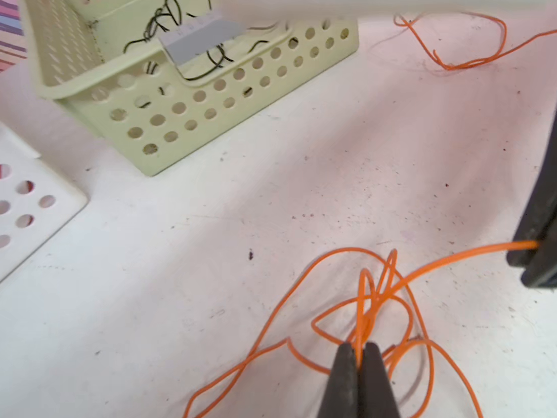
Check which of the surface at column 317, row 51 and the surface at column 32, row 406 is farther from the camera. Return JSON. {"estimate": "surface at column 317, row 51"}
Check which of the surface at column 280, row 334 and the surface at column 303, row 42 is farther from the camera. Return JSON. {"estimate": "surface at column 303, row 42"}
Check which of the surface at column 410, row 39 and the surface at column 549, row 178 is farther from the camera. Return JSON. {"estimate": "surface at column 410, row 39"}
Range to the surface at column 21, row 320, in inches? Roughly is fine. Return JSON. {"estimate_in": 10}
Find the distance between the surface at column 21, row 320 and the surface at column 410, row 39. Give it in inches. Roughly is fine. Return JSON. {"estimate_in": 13}
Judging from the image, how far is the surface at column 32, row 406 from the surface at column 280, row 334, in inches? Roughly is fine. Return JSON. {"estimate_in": 5}
